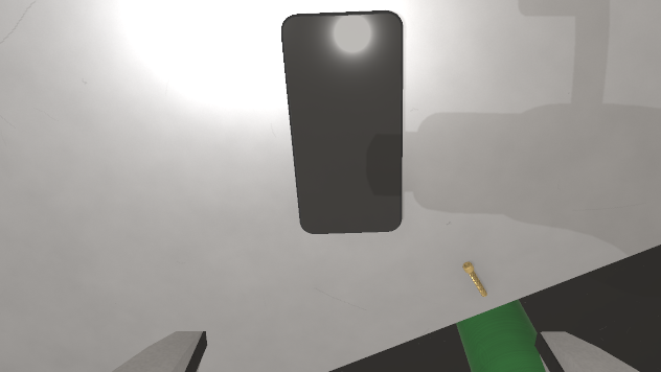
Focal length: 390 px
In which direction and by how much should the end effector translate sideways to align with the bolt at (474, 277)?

3.7 in right

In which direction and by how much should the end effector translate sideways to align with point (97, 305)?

8.6 in left

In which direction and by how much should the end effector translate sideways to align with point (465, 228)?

3.3 in right

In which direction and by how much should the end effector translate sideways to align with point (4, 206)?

10.5 in left

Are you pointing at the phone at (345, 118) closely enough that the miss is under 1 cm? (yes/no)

no

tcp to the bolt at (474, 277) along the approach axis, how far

approx. 6.5 in

